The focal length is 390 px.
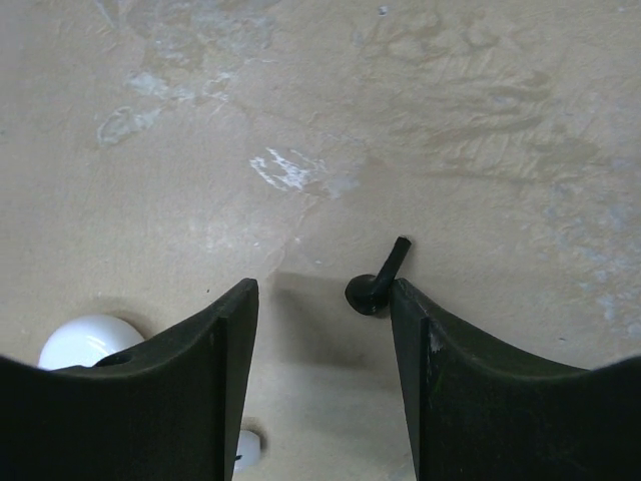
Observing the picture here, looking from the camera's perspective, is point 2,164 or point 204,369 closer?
point 204,369

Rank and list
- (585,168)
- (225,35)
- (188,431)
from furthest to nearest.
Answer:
(225,35), (585,168), (188,431)

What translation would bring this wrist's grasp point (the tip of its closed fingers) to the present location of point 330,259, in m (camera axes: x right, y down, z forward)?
(0.002, -0.010, 0.008)

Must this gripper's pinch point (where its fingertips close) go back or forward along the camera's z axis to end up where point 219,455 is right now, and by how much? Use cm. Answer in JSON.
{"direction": "back", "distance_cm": 5.2}

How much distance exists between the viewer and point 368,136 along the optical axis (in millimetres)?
153

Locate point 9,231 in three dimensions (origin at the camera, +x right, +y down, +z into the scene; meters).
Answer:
(-0.152, -0.007, 0.186)

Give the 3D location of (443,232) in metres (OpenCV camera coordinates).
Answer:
(0.044, -0.005, 0.149)

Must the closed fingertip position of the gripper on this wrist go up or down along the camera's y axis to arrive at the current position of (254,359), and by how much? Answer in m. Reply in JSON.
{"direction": "down", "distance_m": 0.032}

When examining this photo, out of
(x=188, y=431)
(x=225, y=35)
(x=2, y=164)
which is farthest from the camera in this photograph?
(x=2, y=164)

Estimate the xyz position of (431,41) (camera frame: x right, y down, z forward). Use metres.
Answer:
(0.039, -0.077, 0.147)

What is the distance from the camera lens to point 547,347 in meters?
0.14

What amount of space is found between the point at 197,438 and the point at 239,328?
4.0cm

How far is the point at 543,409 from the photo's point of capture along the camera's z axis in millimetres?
50

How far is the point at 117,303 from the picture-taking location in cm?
17.7

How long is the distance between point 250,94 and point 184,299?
0.09 meters

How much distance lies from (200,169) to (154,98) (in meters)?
0.04

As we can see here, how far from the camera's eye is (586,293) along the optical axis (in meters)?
0.14

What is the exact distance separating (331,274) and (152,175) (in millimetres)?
89

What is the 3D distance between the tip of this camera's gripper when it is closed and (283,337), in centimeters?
3.1

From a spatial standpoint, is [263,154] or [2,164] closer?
[263,154]

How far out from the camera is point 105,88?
173mm

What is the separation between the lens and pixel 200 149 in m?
0.17

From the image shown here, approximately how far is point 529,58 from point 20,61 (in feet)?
0.72

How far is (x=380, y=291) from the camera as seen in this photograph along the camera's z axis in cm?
15.2

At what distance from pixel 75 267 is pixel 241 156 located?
9.5 centimetres

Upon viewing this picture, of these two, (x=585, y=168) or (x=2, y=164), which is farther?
(x=2, y=164)

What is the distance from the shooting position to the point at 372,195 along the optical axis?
0.504 ft
